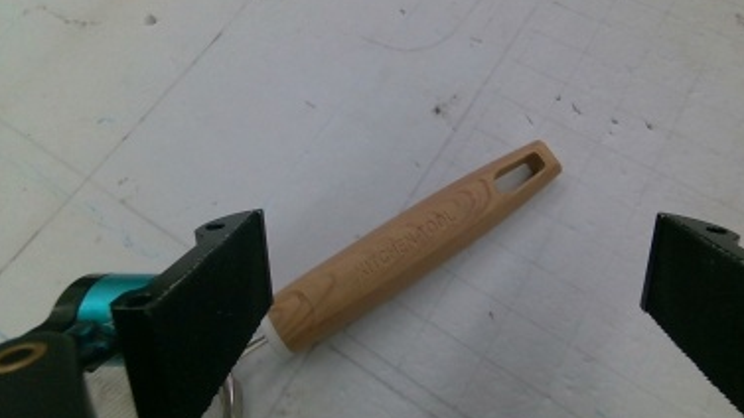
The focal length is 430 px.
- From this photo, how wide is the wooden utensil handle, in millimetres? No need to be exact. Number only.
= 23
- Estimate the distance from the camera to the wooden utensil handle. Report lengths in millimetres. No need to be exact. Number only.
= 149
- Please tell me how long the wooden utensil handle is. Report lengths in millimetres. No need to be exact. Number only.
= 119
